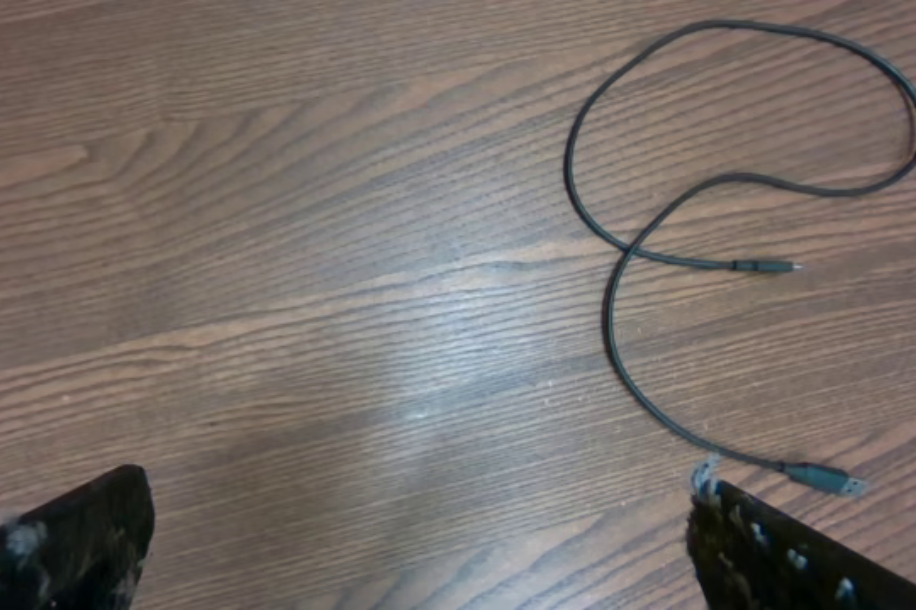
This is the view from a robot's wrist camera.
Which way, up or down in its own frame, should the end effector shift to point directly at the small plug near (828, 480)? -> down
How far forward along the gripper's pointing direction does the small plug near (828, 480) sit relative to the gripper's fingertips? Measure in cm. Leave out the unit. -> 17.6
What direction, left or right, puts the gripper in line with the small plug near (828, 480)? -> right
